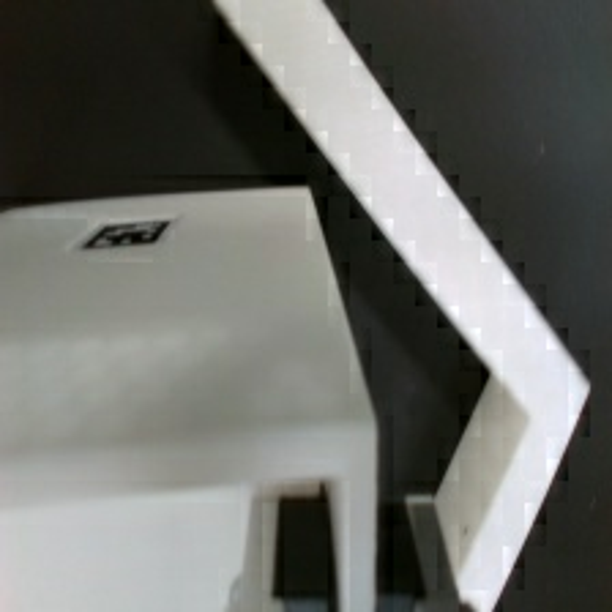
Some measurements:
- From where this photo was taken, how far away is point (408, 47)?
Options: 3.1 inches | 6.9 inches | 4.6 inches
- 6.9 inches
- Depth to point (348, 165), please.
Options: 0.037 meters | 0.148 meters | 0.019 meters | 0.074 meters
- 0.148 meters
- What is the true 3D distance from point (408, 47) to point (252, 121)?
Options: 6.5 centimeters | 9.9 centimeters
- 6.5 centimeters
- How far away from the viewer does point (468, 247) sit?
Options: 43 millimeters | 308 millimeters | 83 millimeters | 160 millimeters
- 160 millimeters
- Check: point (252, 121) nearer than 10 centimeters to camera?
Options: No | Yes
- No
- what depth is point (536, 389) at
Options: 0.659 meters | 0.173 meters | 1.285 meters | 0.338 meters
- 0.173 meters
